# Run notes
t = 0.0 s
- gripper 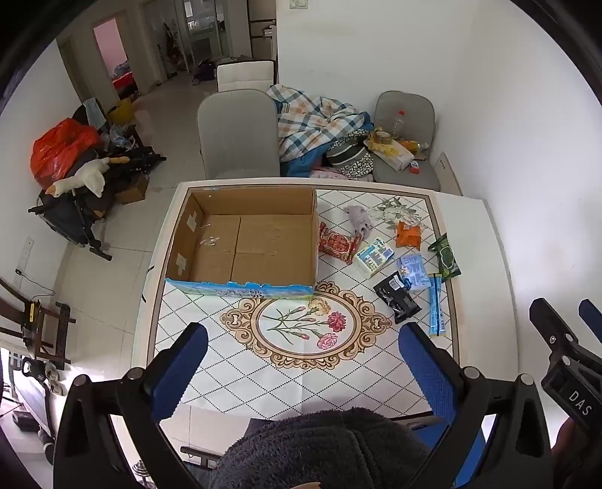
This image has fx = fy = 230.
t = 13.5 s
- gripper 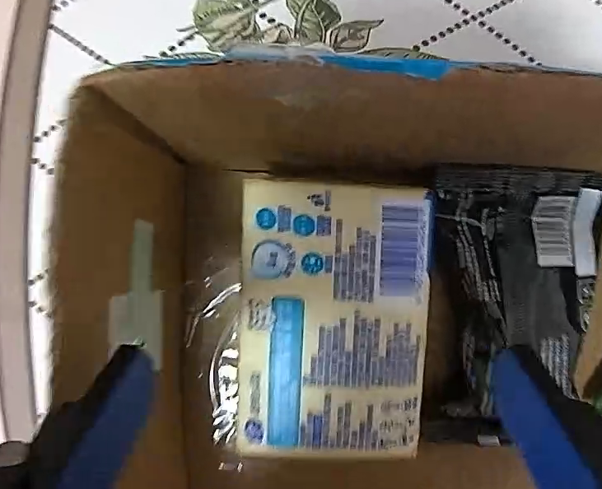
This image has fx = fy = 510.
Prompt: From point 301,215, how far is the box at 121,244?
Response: 0.053 m

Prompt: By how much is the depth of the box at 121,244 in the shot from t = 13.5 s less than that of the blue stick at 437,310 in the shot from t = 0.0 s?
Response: 0.284 m

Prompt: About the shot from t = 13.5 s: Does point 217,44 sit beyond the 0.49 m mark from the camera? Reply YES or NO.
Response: NO

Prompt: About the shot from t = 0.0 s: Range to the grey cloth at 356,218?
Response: 0.535 m

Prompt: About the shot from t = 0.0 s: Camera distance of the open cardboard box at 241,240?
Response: 0.507 m

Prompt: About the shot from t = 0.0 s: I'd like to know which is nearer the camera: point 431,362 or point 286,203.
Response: point 431,362

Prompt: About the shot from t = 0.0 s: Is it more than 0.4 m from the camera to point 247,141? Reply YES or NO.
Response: YES

